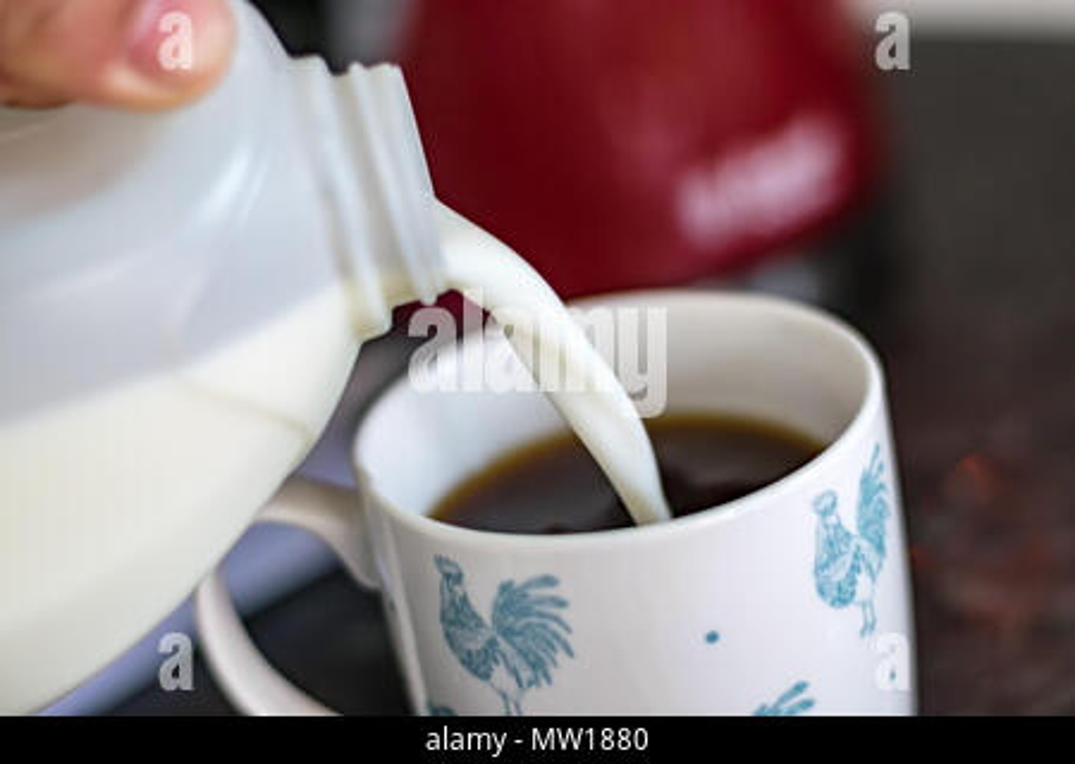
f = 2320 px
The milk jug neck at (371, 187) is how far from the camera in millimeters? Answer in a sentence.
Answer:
The distance from the camera to the milk jug neck at (371, 187) is 325 mm.
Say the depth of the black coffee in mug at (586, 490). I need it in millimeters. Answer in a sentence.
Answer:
From where the picture was taken, the black coffee in mug at (586, 490) is about 421 mm away.
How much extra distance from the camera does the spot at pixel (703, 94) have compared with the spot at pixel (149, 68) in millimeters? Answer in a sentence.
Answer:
With the spot at pixel (149, 68) set to zero depth, the spot at pixel (703, 94) sits at 211 mm.
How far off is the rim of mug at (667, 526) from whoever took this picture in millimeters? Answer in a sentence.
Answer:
The rim of mug at (667, 526) has a depth from the camera of 349 mm.
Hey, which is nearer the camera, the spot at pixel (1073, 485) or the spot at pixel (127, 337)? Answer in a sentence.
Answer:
Comparing the spot at pixel (1073, 485) with the spot at pixel (127, 337), the nearer to the camera is the spot at pixel (127, 337).
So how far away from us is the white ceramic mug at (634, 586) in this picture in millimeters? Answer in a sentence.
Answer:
The range from the camera to the white ceramic mug at (634, 586) is 352 mm.
